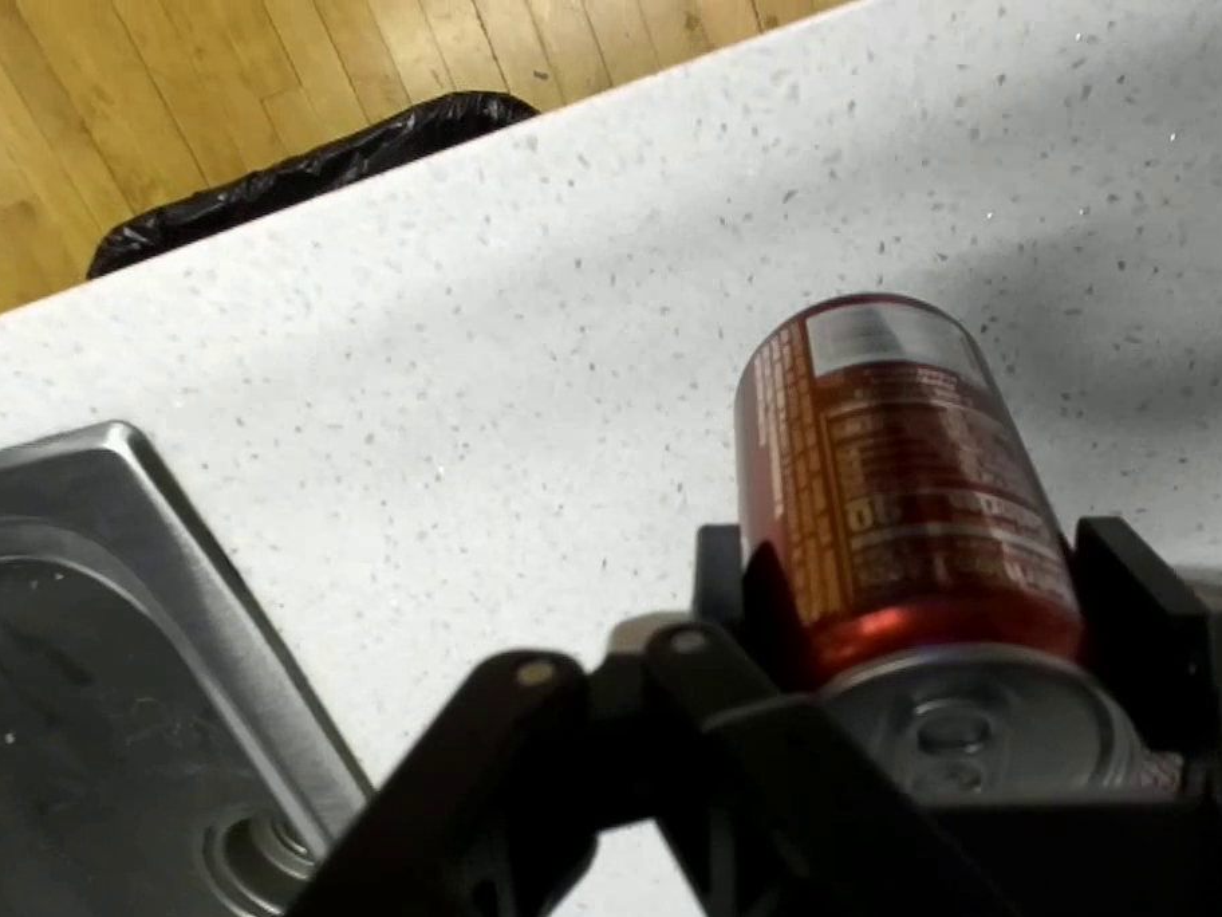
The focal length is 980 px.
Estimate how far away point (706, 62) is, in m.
0.25
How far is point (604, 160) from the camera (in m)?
0.27
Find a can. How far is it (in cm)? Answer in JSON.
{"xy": [899, 518], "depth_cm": 14.3}
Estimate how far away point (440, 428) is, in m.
0.31
